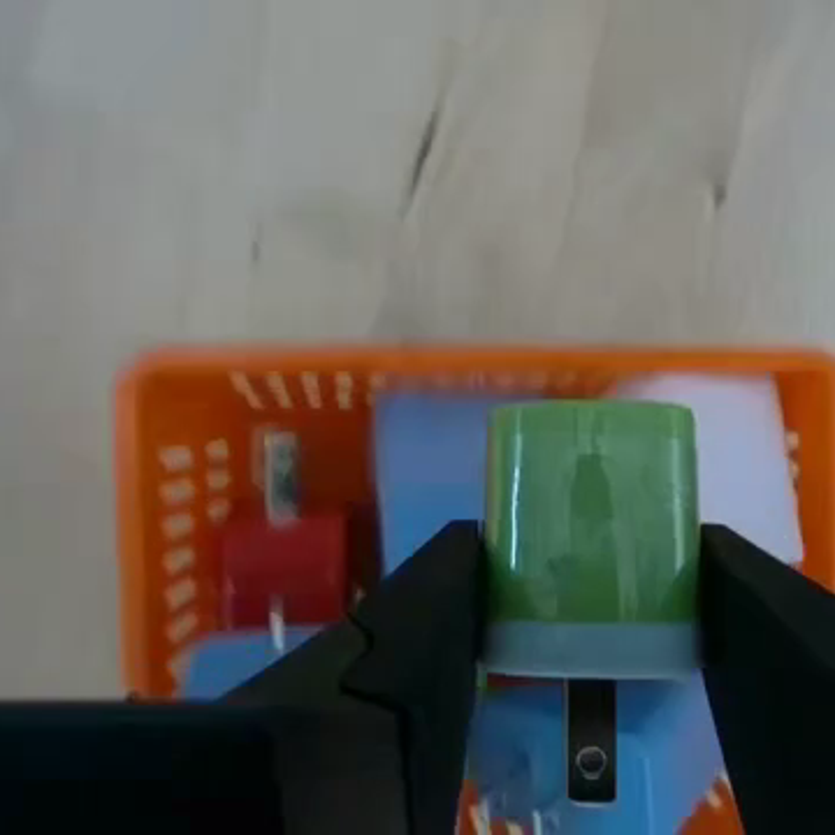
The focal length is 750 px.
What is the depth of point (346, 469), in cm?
17.9
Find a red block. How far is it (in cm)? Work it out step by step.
Position in the image: (281, 557)
Opposite edges: (225, 575), (347, 568)
Size in pixels = sqrt((347 - 225)^2 + (575 - 568)^2) = 122 px
True size ≈ 2.4 cm
Distance from the camera = focal length * true size / size in pixels = 750 * 2.4 / 122 = 14.8 cm
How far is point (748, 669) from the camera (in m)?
0.081
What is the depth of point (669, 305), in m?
0.221
